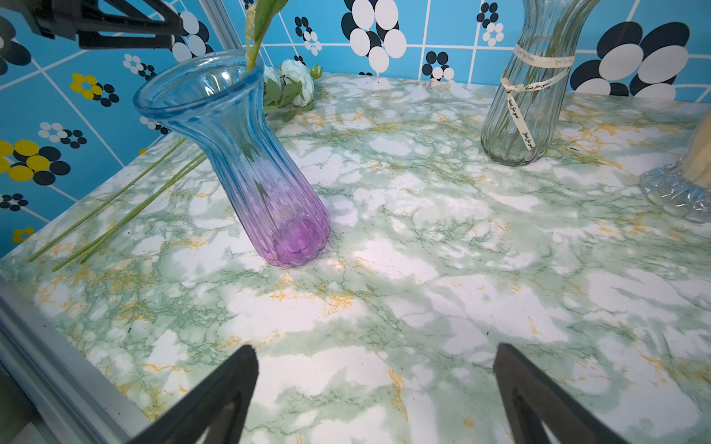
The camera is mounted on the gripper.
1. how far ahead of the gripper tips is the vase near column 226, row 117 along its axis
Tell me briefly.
0.137m more.
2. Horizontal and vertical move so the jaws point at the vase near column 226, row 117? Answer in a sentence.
Move 0.111m left and 0.067m up to align with the vase near column 226, row 117.
